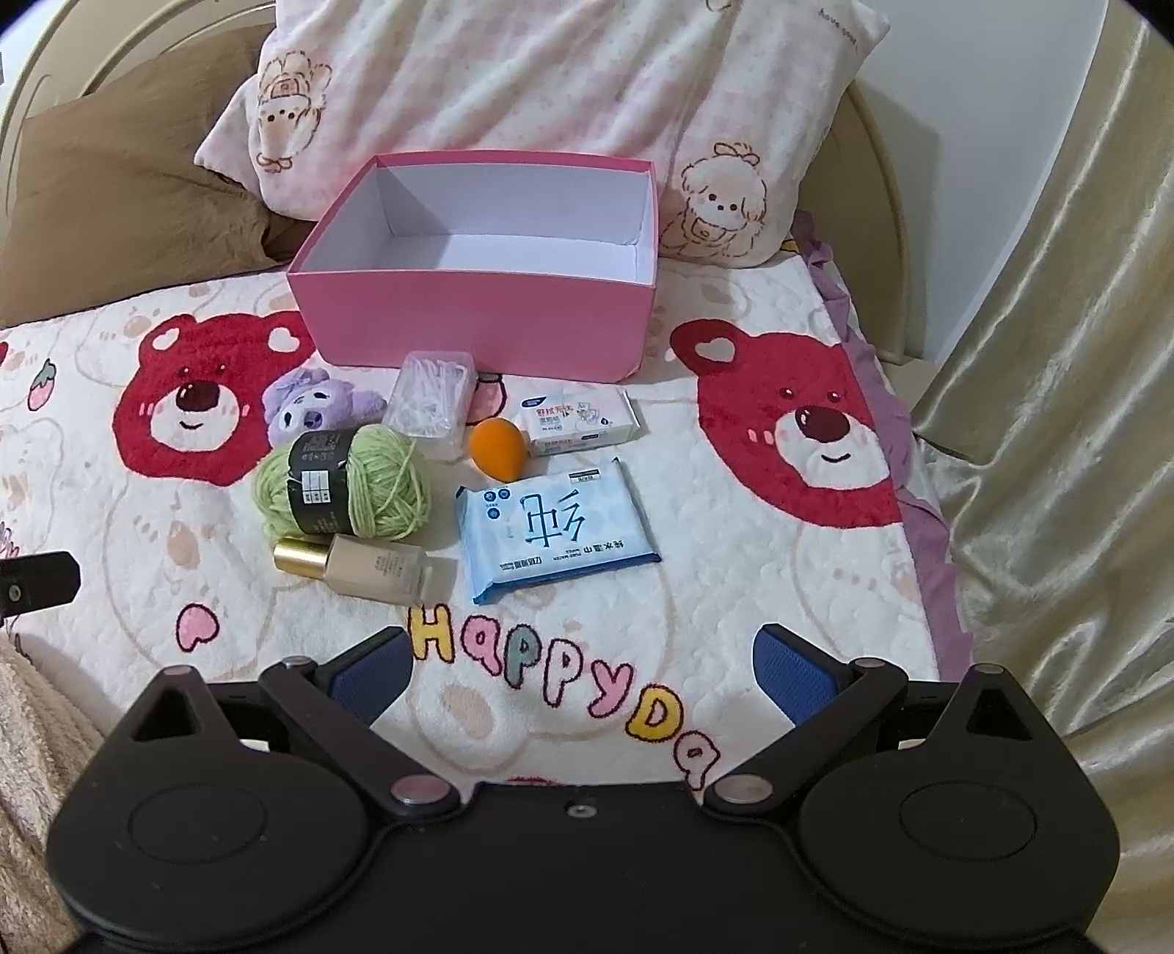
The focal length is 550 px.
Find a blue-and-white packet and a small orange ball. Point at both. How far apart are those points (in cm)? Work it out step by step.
Blue-and-white packet: at (548, 528), depth ≈ 36.1 cm
Small orange ball: at (499, 452), depth ≈ 37.6 cm
Offset across the image ≈ 6.2 cm
Depth offset = 37.6 - 36.1 = 1.5 cm
Straight-line distance = sqrt(offset across the image^2 + depth offset^2) = sqrt(6.2^2 + 1.5^2) = 6.4 cm
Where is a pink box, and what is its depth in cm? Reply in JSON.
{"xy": [548, 223], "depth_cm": 51.6}
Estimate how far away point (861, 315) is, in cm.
76.6
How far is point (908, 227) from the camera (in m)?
0.674
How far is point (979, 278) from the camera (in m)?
0.716
